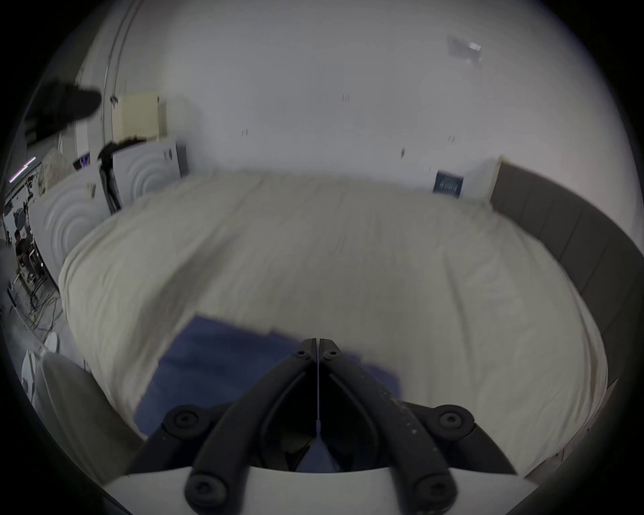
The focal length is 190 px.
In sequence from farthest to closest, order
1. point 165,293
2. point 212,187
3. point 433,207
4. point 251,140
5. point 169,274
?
point 251,140 → point 212,187 → point 433,207 → point 169,274 → point 165,293

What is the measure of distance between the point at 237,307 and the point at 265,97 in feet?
3.98

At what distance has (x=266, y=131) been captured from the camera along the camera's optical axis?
97.5 centimetres

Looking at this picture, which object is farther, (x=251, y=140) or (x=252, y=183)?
(x=251, y=140)

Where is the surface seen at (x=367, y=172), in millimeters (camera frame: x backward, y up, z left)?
(-1003, 489, -261)

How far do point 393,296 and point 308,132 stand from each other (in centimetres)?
103.8

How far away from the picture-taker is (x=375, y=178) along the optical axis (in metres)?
1.01

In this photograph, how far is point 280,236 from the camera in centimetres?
39.9

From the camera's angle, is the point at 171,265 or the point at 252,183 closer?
the point at 171,265

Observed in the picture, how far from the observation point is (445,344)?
20.9cm

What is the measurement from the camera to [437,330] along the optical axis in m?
0.23

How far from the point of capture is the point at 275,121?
36.61 inches

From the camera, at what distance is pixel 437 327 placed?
231 mm

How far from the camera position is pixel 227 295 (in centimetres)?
26.3

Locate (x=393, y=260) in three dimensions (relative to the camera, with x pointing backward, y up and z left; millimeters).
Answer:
(-347, -5, -135)

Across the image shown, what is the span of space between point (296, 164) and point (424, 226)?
88.2 cm

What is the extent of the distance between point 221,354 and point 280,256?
200mm

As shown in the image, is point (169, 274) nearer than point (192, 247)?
Yes

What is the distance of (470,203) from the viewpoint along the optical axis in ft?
2.53

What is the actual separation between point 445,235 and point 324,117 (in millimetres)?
897

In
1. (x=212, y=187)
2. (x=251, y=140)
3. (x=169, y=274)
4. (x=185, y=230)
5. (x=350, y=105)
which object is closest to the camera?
(x=169, y=274)

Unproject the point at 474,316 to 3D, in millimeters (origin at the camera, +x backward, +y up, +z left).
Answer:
(-239, -96, -251)

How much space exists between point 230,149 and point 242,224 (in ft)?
3.37
